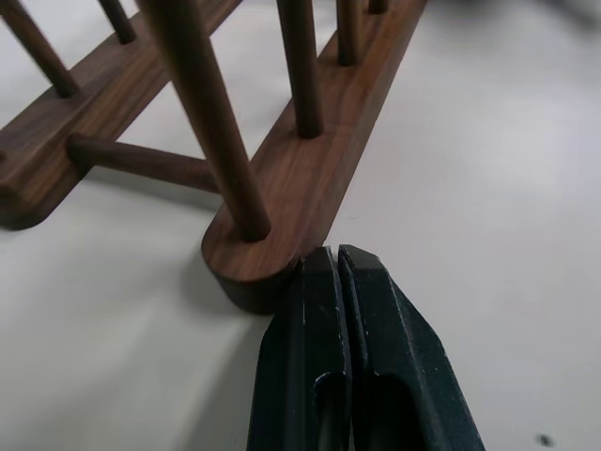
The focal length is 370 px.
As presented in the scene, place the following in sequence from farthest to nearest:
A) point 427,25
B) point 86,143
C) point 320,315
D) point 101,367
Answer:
1. point 427,25
2. point 86,143
3. point 101,367
4. point 320,315

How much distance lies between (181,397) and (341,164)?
72 mm

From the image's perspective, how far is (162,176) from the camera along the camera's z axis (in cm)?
11.4

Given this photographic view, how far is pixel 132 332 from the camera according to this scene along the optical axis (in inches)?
3.80

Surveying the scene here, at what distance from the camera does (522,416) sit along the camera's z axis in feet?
0.249

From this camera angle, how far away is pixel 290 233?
8.9 cm

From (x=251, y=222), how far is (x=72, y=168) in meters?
0.087

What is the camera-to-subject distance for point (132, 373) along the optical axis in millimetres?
90

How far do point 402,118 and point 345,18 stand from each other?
39 mm

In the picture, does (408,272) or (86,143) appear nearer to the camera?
(408,272)

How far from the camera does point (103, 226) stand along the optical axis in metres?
0.118

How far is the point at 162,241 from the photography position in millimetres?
111

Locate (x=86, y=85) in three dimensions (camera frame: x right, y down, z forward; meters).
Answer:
(-0.084, -0.055, 0.144)

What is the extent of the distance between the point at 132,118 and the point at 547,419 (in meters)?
0.168

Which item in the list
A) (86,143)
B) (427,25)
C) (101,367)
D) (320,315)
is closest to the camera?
(320,315)

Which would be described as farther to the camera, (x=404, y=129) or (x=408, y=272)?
(x=404, y=129)

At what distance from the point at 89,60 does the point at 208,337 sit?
0.137 m

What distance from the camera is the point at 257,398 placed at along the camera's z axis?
6.0 centimetres

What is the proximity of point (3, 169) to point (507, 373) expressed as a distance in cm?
15.3

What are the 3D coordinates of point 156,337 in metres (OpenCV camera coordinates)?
(-0.037, 0.029, 0.095)

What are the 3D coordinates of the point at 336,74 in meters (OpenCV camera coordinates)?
(0.012, -0.053, 0.128)

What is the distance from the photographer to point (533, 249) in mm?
98
